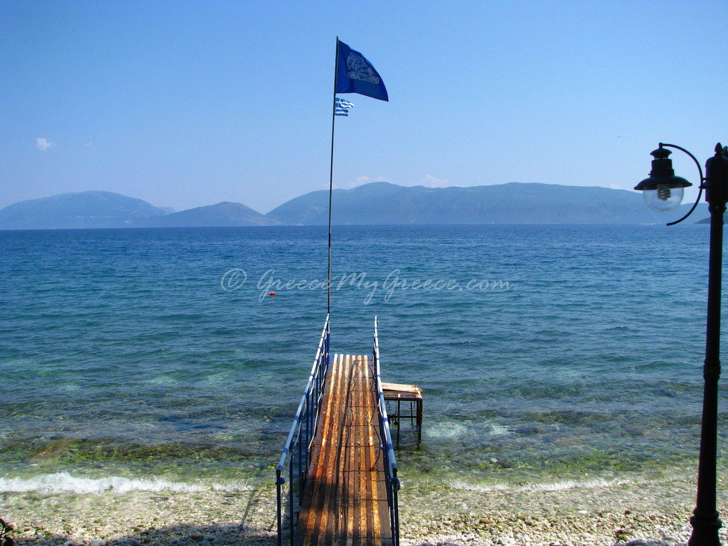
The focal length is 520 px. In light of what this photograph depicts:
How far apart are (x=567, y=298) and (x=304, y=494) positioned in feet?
98.8

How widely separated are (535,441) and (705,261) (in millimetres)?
65357

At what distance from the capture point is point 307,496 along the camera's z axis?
7.50 meters

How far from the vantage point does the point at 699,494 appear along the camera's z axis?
541 cm

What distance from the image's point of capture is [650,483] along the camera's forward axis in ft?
33.6

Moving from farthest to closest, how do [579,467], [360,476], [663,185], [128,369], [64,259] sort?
1. [64,259]
2. [128,369]
3. [579,467]
4. [360,476]
5. [663,185]

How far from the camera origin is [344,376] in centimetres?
1223

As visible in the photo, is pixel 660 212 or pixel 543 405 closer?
pixel 660 212

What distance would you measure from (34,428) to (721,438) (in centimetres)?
1651

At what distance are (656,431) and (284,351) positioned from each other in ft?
43.0

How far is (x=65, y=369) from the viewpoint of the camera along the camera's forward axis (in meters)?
18.5

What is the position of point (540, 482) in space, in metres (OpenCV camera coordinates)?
(3.48, 4.12, 10.31)

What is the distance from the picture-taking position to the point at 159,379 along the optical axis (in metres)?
17.3

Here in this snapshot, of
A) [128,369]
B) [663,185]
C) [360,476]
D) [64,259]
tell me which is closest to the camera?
[663,185]

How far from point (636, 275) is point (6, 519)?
5117 cm

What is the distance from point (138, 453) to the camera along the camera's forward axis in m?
11.7

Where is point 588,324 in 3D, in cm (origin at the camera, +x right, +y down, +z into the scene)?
(1109, 253, 2588)

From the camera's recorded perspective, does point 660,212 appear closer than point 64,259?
Yes

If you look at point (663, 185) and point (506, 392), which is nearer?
point (663, 185)

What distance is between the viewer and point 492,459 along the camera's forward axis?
37.1 ft

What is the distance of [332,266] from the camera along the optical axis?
6156 cm

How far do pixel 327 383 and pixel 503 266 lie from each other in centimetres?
4964

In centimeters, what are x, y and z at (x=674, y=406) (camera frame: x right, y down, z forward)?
(852, 367, 1441)
